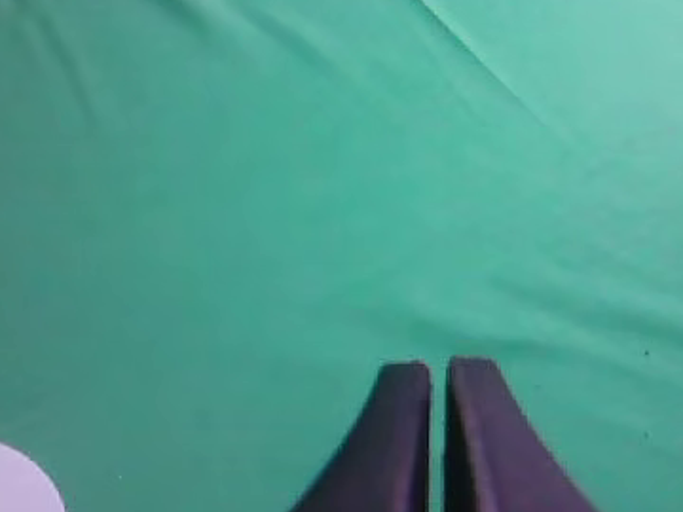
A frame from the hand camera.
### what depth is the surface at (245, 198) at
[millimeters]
509 millimeters

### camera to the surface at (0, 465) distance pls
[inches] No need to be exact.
16 inches

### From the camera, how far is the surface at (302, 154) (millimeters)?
527 millimeters

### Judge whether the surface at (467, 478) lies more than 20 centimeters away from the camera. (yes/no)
no

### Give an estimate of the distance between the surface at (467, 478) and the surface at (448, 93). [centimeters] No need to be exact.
48 centimeters

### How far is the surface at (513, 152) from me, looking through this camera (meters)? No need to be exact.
0.51 meters

